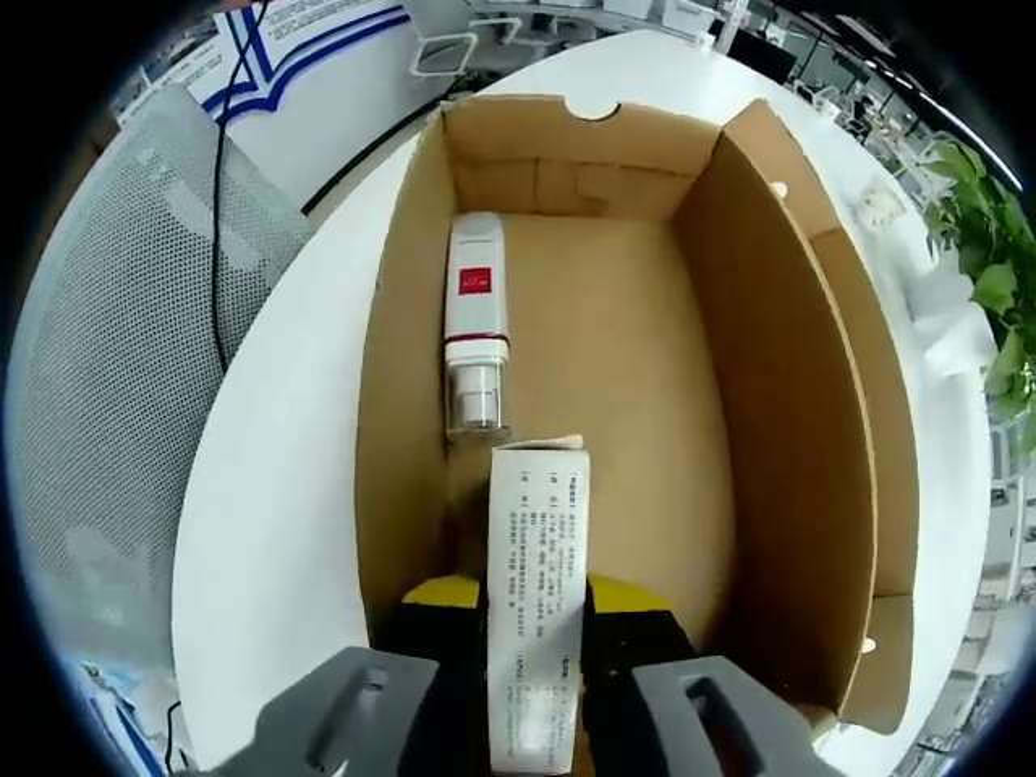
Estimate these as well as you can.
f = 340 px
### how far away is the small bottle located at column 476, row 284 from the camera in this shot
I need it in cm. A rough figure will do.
15 centimetres

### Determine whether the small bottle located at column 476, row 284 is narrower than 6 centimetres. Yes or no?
yes

